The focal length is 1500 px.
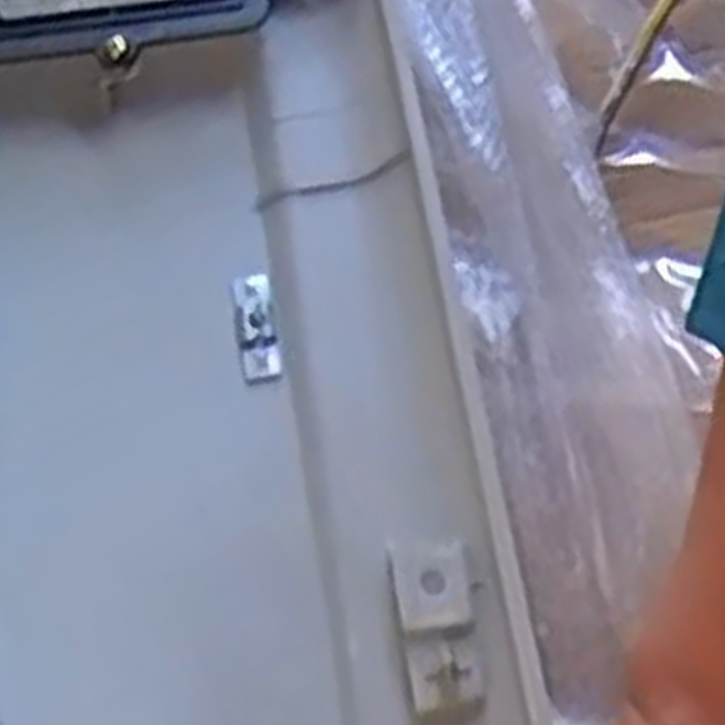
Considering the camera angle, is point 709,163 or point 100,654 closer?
point 100,654

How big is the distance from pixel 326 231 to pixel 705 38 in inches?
6.93

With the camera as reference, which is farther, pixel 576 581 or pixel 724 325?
pixel 576 581

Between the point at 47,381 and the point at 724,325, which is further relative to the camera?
the point at 47,381

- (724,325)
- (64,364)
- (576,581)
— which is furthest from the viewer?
(64,364)

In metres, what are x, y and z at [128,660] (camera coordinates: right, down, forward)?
(-0.079, 0.099, 0.514)

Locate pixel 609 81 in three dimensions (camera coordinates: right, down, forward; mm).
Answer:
(99, -112, 594)

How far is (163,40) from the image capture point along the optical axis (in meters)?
0.563

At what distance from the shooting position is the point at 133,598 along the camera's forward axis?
519 mm

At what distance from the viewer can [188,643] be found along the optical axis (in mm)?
518

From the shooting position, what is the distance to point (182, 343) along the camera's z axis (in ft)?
1.830

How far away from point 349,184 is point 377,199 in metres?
0.013

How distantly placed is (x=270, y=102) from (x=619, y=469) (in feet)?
0.650

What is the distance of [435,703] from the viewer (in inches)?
19.37

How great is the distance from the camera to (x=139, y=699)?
512 mm

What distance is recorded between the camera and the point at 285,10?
0.588 metres

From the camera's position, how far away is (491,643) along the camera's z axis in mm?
496

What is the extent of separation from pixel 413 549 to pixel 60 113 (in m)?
0.223

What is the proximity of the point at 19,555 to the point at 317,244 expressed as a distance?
0.157 metres

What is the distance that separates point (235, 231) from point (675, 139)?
175 mm

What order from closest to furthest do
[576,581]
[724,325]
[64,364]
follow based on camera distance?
[724,325] → [576,581] → [64,364]

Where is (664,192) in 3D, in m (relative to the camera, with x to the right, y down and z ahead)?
(0.117, -0.066, 0.582)

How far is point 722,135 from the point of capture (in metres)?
0.586
